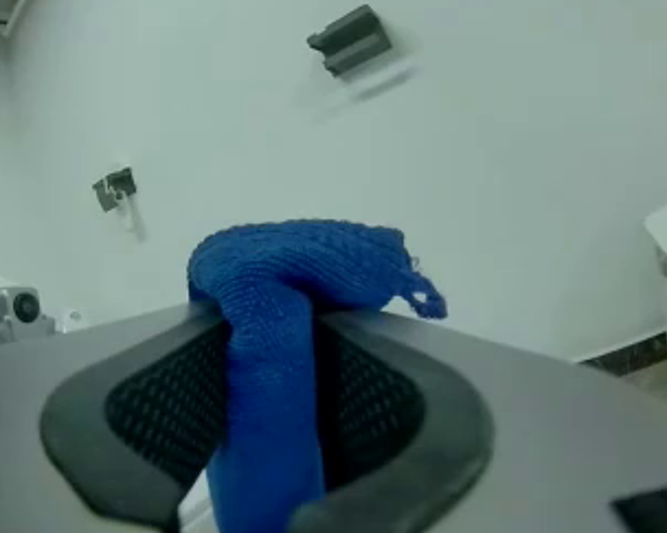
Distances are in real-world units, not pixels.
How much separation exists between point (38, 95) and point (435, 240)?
2.24 meters

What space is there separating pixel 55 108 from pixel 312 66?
1.58 metres

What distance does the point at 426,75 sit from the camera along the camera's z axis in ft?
2.21

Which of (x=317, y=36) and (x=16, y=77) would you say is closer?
(x=317, y=36)

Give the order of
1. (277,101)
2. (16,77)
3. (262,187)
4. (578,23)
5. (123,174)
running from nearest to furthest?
(578,23) → (277,101) → (262,187) → (123,174) → (16,77)

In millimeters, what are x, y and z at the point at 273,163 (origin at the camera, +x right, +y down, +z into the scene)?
(-172, -291, 913)

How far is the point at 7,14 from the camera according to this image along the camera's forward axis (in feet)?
3.75

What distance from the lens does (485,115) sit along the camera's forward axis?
2.205 feet

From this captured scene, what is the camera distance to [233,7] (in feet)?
2.45

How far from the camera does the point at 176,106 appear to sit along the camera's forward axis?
0.96 m

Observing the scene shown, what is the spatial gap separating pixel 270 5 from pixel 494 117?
2.212 ft

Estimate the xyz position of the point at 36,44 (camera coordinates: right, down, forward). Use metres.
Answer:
(-1.805, -1.184, 1.186)

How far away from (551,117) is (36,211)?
257.2 centimetres

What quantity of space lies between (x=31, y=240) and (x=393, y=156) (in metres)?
2.18

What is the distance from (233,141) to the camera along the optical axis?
36.70 inches

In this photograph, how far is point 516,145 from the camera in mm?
680

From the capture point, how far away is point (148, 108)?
1.02 m

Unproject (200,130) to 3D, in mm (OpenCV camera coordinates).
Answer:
(-437, -429, 963)

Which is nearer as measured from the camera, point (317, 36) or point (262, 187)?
point (317, 36)

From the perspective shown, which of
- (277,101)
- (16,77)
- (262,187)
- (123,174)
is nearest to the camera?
(277,101)

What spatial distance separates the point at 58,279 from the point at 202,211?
4.829 feet

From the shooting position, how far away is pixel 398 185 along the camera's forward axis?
81.2 centimetres

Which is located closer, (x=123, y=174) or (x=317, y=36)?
(x=317, y=36)
